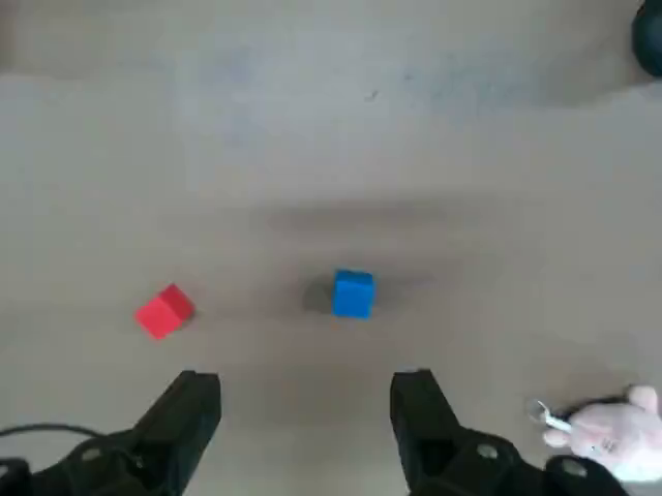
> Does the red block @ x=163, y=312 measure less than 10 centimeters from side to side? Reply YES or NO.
YES
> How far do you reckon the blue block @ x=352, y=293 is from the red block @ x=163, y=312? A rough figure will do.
18 centimeters
